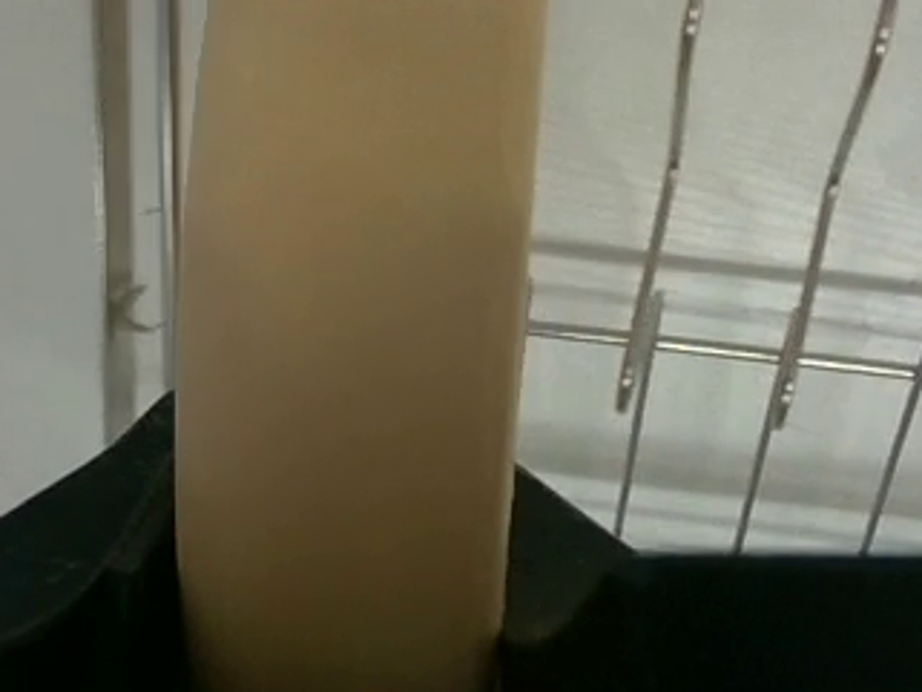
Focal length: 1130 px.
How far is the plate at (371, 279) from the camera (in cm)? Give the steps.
True size ≈ 2.2 cm
Edge pixels: (184, 233), (528, 256)
Size in the image = √((528 − 184)² + (256 − 233)²) = 345 px
Distance from the camera = focal length × true size ÷ size in the image = 1130 × 2.2 ÷ 345 = 7.2 cm
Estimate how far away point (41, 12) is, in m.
0.27
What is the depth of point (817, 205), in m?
0.27
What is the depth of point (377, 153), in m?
0.07
